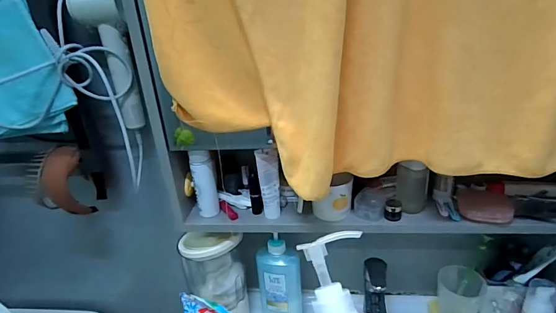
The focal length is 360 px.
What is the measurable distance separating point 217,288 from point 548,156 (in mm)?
618

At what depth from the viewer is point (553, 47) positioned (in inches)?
17.21

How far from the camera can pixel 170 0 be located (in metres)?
0.476

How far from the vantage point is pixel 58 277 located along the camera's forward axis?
3.013 ft

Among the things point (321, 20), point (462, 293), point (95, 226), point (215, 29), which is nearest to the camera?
point (321, 20)

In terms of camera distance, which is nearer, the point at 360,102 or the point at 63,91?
the point at 360,102

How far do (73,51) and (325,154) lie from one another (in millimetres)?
439

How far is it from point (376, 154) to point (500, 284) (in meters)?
0.458

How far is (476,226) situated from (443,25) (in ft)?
1.057

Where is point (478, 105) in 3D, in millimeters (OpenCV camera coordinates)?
(271, -68, 482)

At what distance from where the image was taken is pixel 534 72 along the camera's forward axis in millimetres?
453

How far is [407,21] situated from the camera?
0.449 metres

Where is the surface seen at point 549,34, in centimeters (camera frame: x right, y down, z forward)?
(33.1, -14.9, 43.4)

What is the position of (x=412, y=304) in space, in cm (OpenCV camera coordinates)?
(29.8, 32.9, 79.1)

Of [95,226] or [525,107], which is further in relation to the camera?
[95,226]

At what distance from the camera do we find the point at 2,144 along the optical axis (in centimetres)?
82.3

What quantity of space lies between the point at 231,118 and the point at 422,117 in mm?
276

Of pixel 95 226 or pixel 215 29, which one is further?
pixel 95 226

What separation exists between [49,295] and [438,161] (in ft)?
3.226

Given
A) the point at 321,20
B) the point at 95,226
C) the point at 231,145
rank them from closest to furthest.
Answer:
the point at 321,20 < the point at 231,145 < the point at 95,226

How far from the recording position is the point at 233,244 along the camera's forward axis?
0.694 metres

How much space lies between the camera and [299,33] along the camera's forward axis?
1.524 feet

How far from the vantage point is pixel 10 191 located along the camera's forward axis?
862 millimetres
